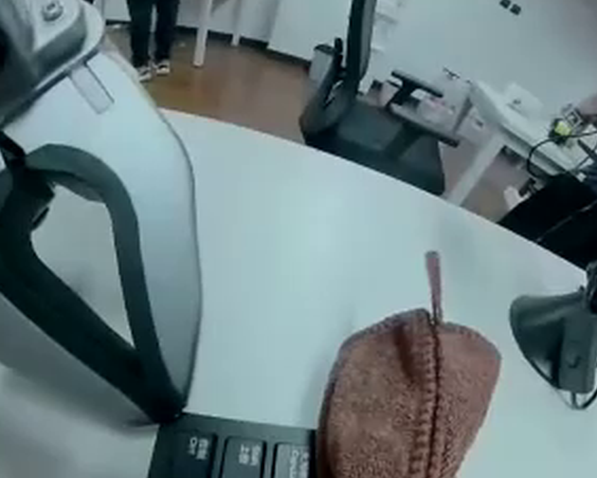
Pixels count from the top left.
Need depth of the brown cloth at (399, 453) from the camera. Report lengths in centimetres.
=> 8.0
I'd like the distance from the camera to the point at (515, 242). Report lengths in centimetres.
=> 31.5
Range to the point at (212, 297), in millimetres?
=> 177
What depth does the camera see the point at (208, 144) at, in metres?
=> 0.290
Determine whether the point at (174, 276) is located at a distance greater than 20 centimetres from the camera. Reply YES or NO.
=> NO
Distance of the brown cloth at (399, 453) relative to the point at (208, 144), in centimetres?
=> 27.8
